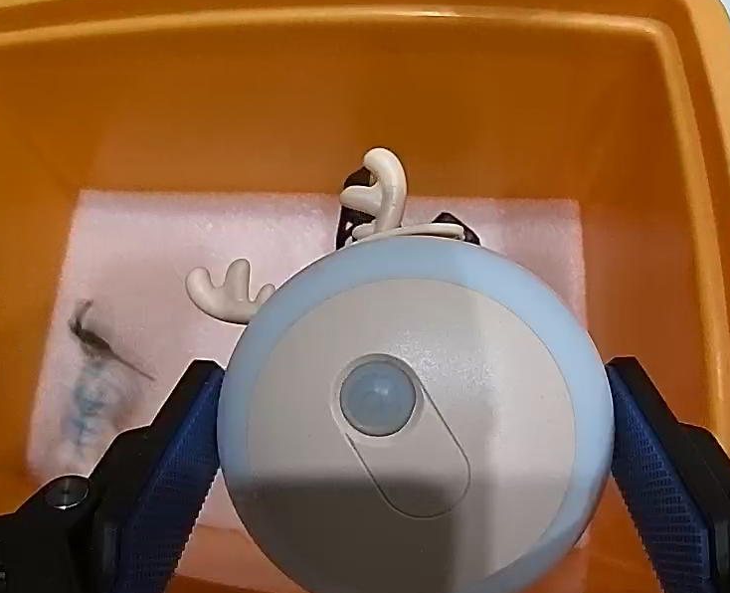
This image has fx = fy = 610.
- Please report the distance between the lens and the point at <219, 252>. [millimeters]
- ~284 mm
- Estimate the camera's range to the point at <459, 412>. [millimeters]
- ~94 mm
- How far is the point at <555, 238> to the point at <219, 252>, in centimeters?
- ~15.5 cm
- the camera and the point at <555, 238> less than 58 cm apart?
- Yep
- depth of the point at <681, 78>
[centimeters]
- ~15.3 cm
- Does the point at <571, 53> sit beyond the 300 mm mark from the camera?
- Nope
